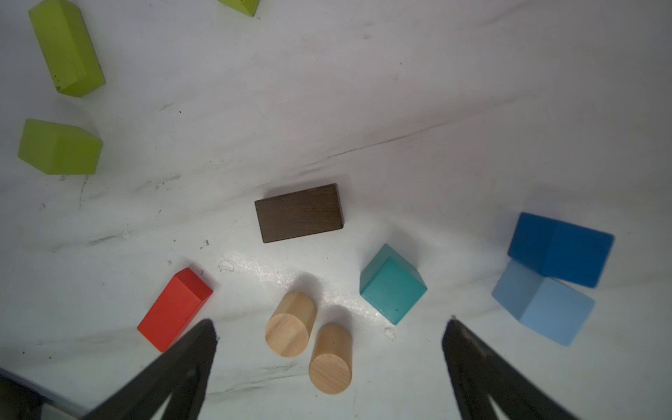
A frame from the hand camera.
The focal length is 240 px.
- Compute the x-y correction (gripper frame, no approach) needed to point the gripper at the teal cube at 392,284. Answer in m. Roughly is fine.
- right: 0.04 metres, down: 0.02 metres
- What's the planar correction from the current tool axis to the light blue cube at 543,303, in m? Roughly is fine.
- right: 0.12 metres, down: 0.02 metres
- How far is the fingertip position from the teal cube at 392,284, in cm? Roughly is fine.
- about 6 centimetres
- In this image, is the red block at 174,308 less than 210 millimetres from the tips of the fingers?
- yes
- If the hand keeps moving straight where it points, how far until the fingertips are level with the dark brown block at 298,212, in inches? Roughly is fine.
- about 3 inches
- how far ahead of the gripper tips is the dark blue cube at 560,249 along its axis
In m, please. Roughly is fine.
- about 0.04 metres
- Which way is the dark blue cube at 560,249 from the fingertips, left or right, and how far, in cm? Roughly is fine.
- right: 13 centimetres
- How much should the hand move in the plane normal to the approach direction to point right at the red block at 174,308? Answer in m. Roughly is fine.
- left: 0.12 metres, down: 0.07 metres
